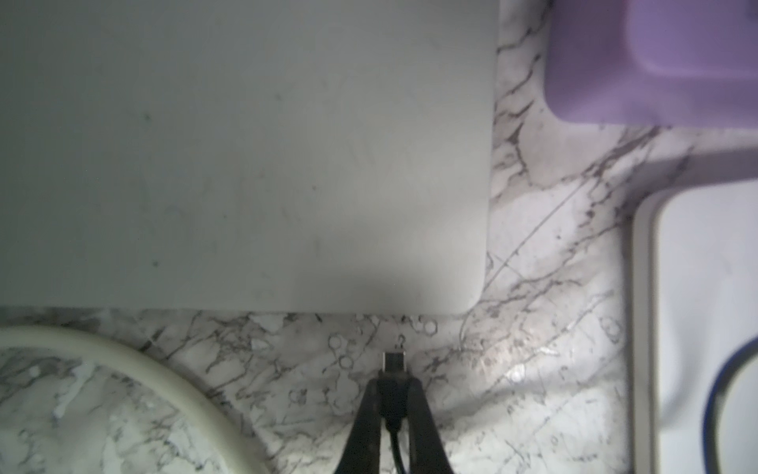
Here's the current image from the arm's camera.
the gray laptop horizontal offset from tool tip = 39 mm to the left
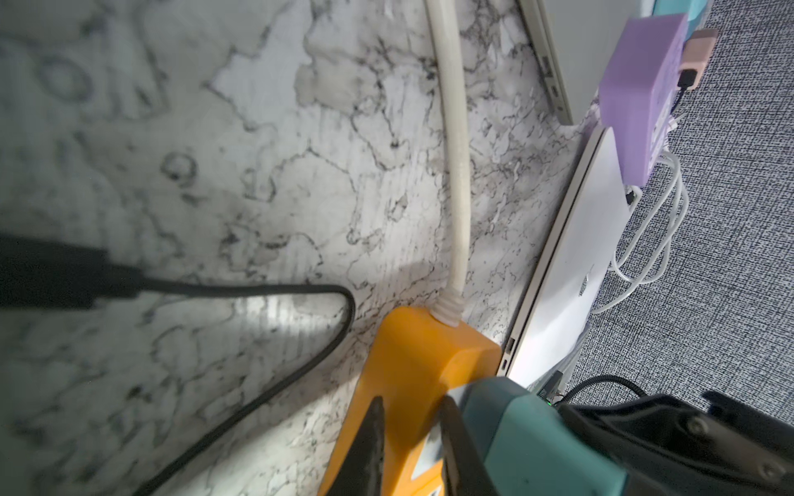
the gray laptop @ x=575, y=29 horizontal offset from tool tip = 69 mm to the right
